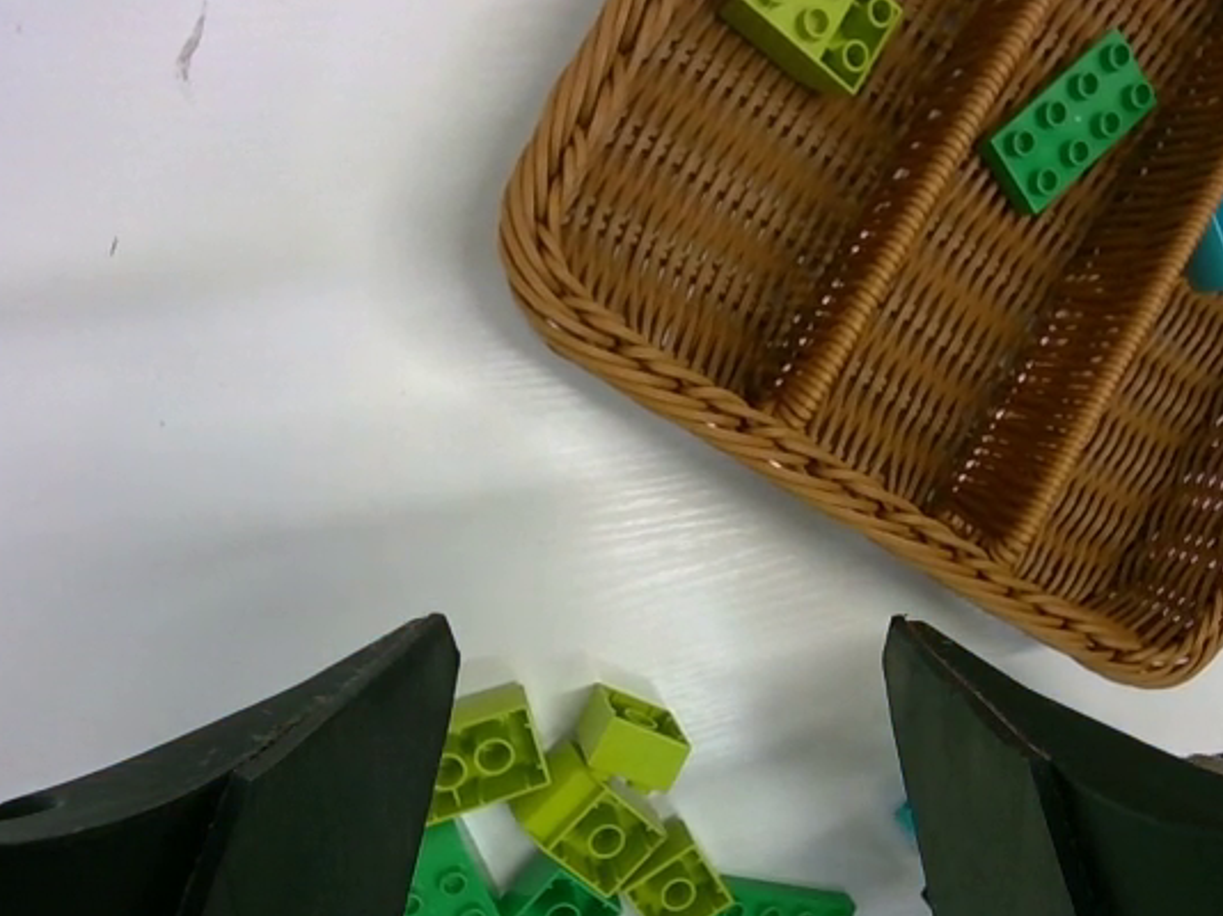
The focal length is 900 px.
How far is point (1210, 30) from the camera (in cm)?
33.4
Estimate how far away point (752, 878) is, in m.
0.362
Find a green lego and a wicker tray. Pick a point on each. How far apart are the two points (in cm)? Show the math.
Green lego: at (1043, 152), depth ≈ 31.4 cm
Wicker tray: at (1052, 420), depth ≈ 30.3 cm
Gap across the image ≈ 9.6 cm
Depth gap = 31.4 - 30.3 = 1.1 cm
Total distance = sqrt(gap across the image^2 + depth gap^2) = sqrt(9.6^2 + 1.1^2) = 9.7 cm
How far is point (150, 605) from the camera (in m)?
0.279
